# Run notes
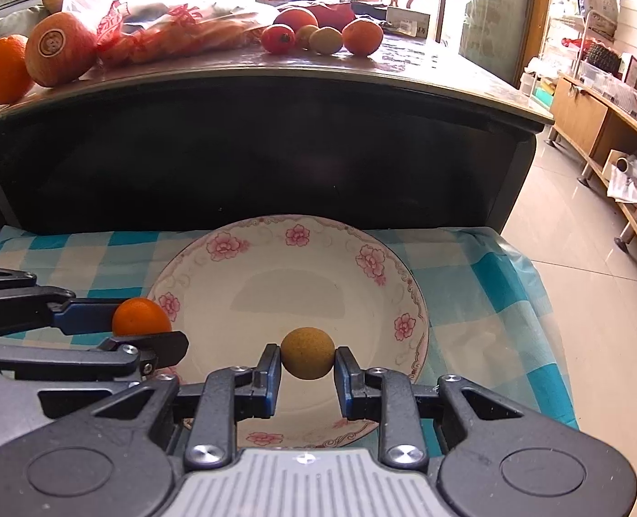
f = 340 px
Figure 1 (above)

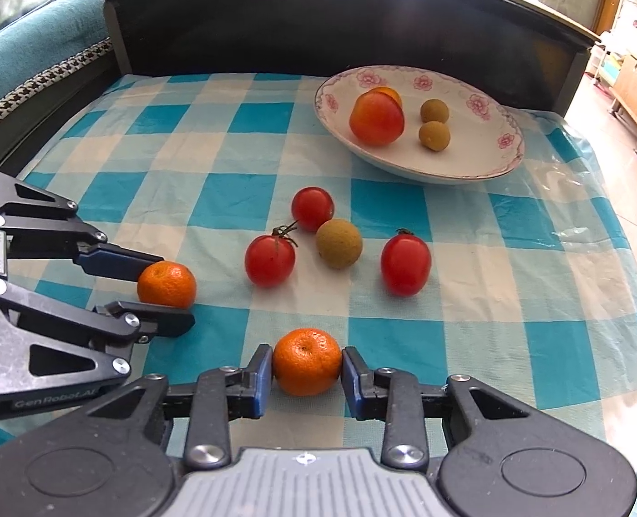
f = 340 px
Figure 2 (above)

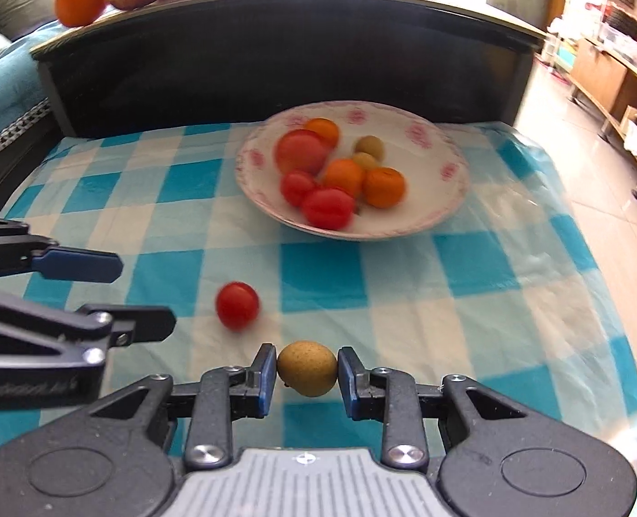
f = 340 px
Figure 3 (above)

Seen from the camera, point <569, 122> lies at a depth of 102.4 cm.
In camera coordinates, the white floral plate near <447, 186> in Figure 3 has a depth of 23.3 cm.
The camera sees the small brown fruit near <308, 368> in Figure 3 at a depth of 12.8 cm.
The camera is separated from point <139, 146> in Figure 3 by 31.4 cm.
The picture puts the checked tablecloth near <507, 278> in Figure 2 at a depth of 19.0 cm.
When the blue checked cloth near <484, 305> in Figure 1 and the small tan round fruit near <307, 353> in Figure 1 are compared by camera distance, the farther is the blue checked cloth.
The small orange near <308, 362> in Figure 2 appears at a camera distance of 12.3 cm.
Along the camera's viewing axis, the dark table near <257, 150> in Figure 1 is 24.4 cm out.
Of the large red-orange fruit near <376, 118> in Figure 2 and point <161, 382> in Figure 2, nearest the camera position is point <161, 382> in Figure 2.
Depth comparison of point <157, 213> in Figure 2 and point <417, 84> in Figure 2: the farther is point <417, 84> in Figure 2.
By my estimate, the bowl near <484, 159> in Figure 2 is 23.9 cm from the camera.
